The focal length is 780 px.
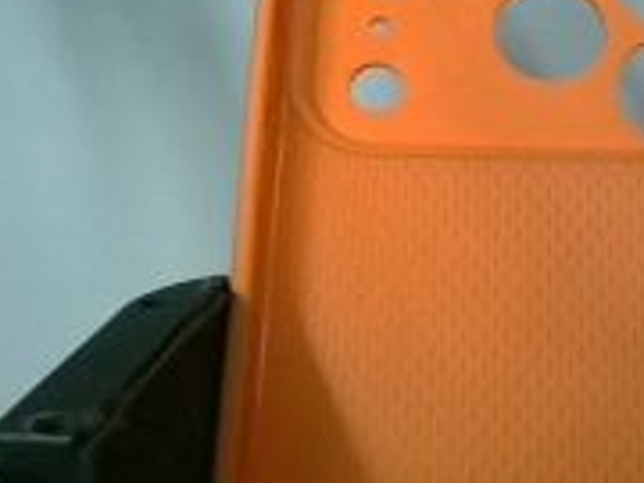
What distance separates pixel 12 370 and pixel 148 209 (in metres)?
0.041

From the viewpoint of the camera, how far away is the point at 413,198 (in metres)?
0.095

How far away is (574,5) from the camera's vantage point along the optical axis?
172mm

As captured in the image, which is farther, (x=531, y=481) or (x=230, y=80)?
(x=230, y=80)

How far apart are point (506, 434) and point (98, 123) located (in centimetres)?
12.6

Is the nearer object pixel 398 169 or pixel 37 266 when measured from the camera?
pixel 398 169

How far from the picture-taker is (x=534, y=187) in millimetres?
92

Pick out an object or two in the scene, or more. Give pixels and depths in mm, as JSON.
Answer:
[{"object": "orange case", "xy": [524, 373], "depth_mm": 87}]

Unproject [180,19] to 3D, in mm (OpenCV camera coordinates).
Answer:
(-31, -51, 187)

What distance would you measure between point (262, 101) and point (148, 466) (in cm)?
4.4

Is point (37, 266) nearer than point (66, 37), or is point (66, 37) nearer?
point (37, 266)

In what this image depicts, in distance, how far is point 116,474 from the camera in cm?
6.5

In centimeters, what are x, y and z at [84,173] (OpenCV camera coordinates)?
(-4.9, -1.4, 17.6)

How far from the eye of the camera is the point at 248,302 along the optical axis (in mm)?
89

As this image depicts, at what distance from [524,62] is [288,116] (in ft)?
0.289

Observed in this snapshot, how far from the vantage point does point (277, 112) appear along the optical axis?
98mm

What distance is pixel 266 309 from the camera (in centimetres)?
9.4

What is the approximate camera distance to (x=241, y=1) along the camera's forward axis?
187 mm
